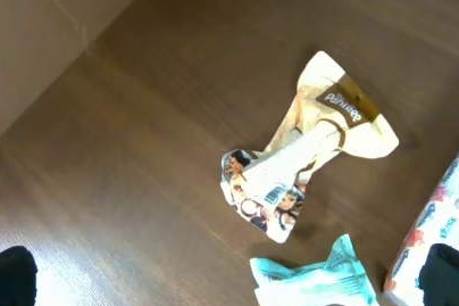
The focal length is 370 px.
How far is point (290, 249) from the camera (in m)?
0.425
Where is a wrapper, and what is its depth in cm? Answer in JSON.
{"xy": [334, 122], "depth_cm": 43.0}
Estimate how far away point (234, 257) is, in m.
0.431
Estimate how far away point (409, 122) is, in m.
0.461
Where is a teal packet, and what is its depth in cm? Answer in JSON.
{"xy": [295, 290], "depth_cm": 37.1}
